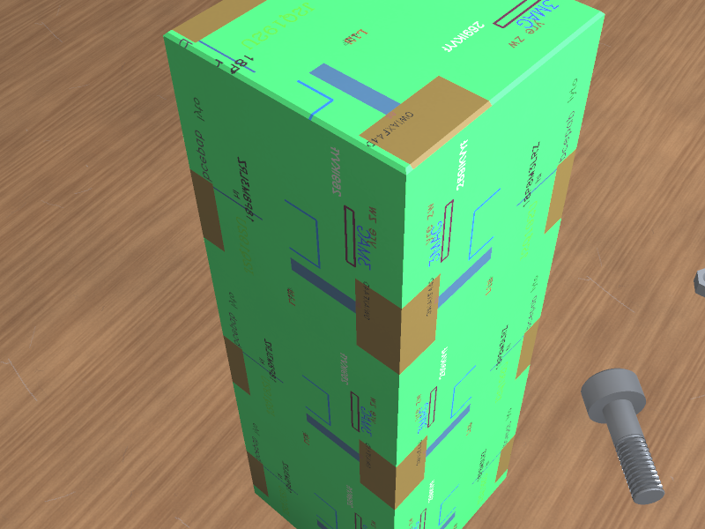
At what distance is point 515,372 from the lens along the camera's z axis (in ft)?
0.951

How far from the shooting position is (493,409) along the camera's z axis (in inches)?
11.46

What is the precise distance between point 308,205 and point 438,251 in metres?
0.029

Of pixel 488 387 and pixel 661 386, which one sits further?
pixel 661 386

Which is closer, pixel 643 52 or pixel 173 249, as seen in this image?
pixel 173 249

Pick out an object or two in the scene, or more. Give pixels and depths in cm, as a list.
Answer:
- bolt (619, 412): 35.3 cm

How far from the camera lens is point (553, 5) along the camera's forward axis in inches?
7.96

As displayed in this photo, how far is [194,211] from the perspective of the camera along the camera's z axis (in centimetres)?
45.4

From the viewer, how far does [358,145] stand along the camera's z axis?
0.568 feet

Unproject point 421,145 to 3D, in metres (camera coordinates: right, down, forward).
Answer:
(0.013, -0.022, 0.172)

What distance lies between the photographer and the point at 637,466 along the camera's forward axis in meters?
0.338

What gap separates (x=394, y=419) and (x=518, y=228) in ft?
0.185

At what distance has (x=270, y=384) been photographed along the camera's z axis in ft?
0.901

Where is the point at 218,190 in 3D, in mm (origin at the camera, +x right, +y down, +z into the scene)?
(-33, -18, 224)

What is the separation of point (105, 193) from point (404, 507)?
0.855ft

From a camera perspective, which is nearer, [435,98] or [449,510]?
[435,98]

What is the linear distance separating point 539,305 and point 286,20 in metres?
0.120

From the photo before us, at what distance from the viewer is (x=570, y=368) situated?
1.270 ft
